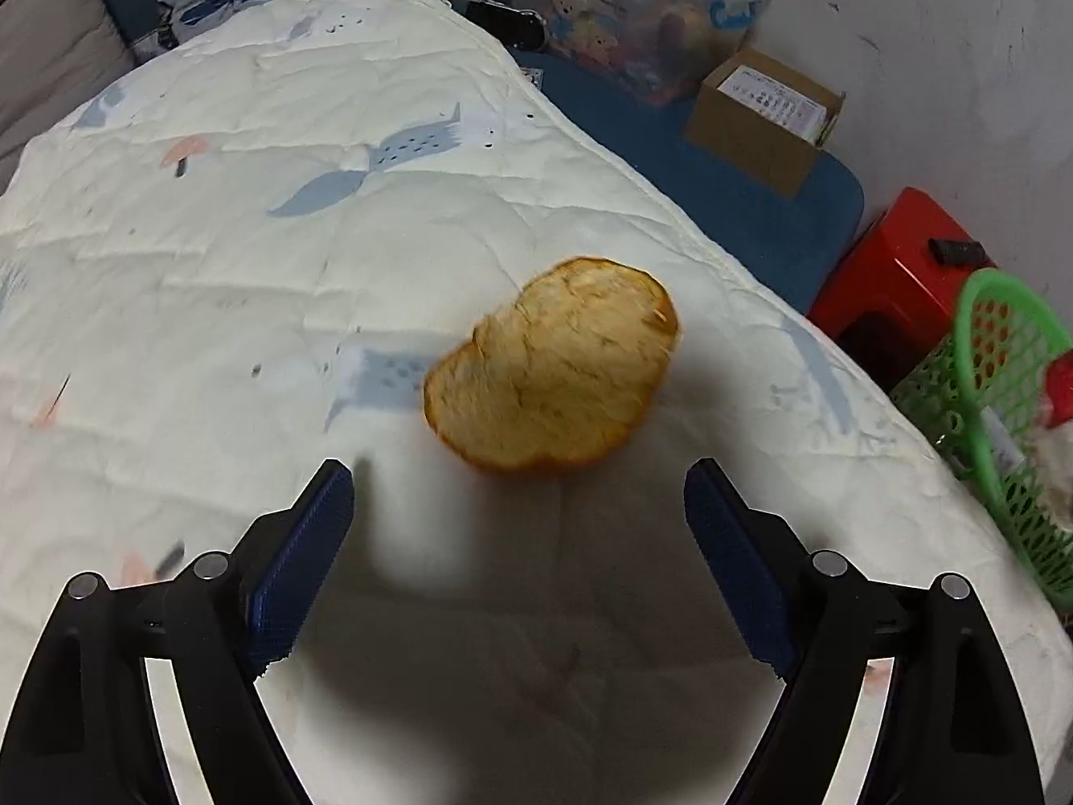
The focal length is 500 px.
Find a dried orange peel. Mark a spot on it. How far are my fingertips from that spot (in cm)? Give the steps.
Where the fingertips would meet: pixel (514, 464), depth ≈ 13.1 cm
Dried orange peel: pixel (554, 367), depth ≈ 12.2 cm
Ahead = object depth - fingertip depth = 12.2 - 13.1 = -0.9 cm
Right of the fingertips ≈ 1.0 cm
Down from the fingertips ≈ -2.7 cm
Total distance = √(ahead² + right² + down²) = √((-0.9)² + 1.0² + (-2.7)²) = 3.0 cm
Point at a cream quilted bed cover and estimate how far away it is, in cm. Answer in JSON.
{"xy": [196, 287], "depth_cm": 15.7}
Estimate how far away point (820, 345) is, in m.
0.154
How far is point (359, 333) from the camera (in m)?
0.150
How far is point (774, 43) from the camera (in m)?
0.727
